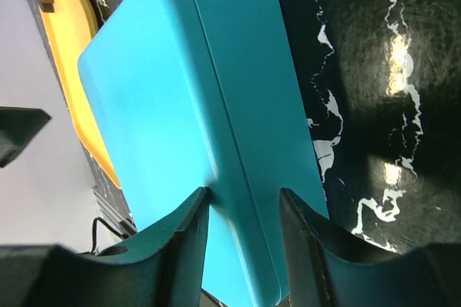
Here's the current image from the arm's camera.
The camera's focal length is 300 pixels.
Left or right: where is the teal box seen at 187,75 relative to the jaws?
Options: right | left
left
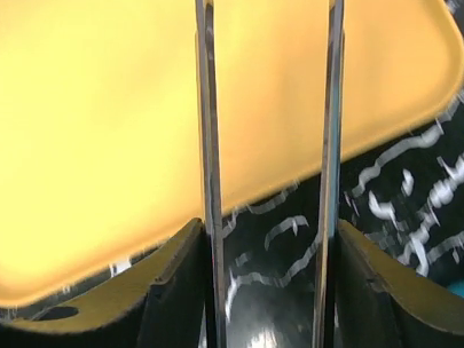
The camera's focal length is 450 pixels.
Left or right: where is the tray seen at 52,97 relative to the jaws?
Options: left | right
left
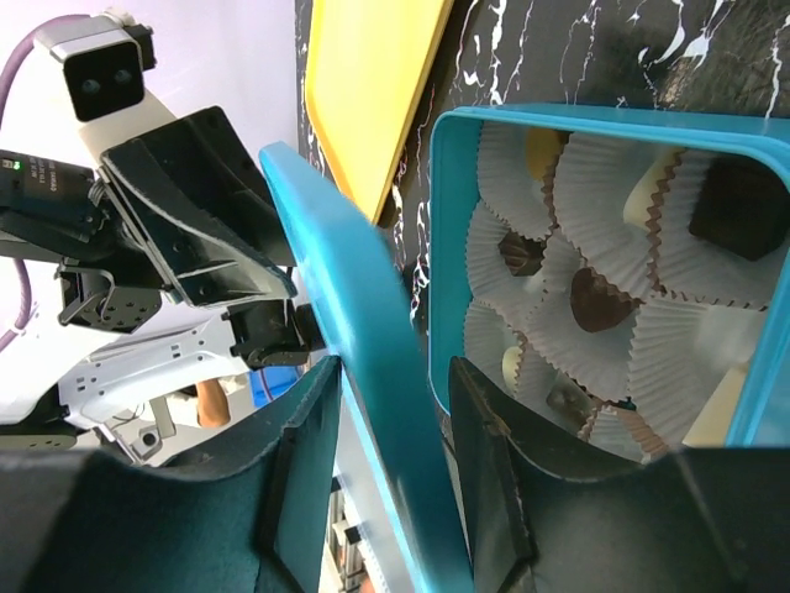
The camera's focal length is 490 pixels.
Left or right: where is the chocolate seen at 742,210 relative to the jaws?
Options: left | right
right
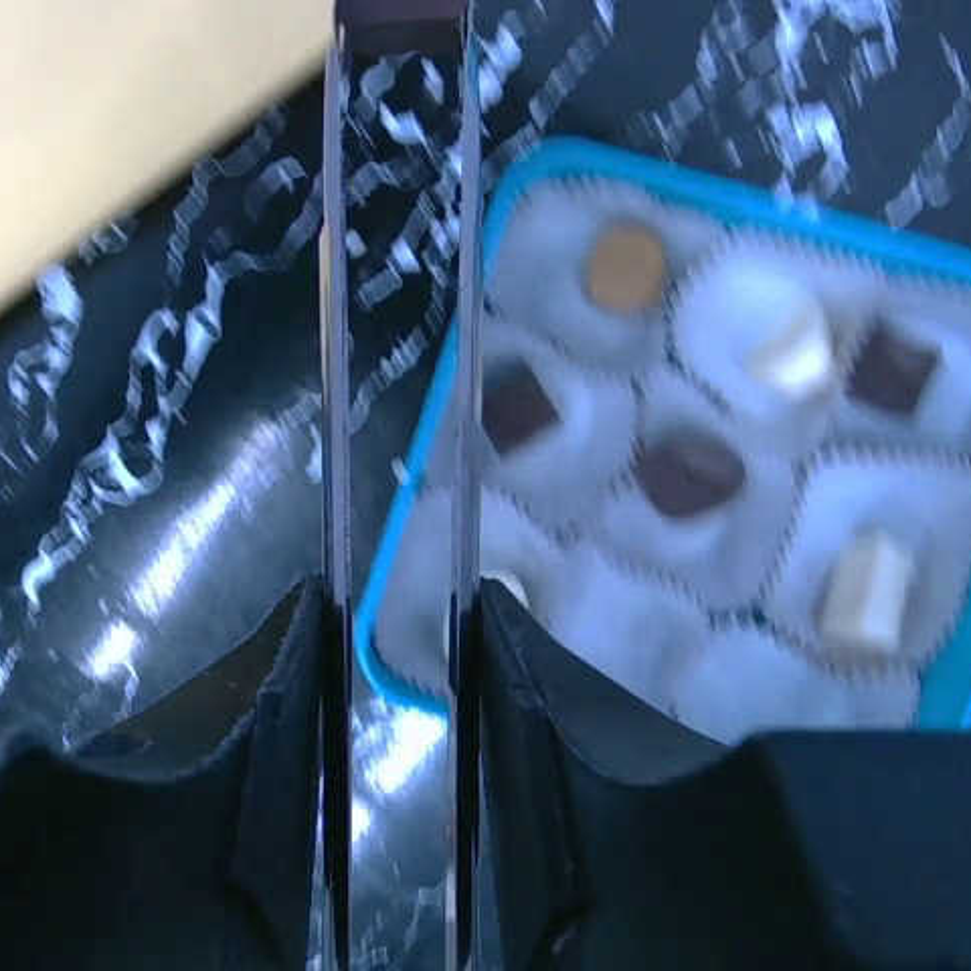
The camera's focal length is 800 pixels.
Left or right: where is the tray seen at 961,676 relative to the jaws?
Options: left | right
right
